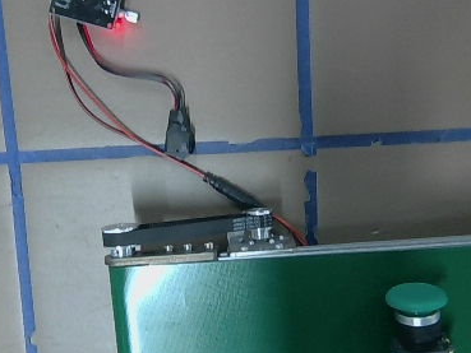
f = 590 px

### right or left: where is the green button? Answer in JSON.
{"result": "right"}

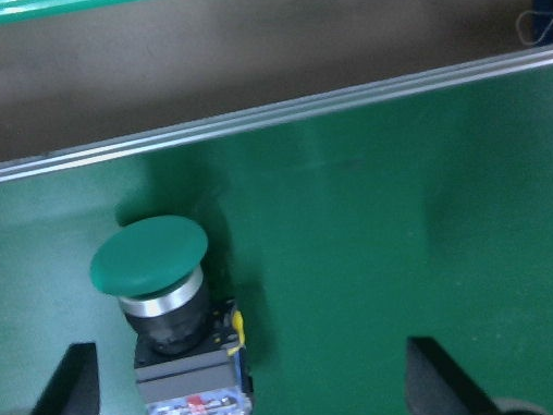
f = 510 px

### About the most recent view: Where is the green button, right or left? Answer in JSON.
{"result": "left"}

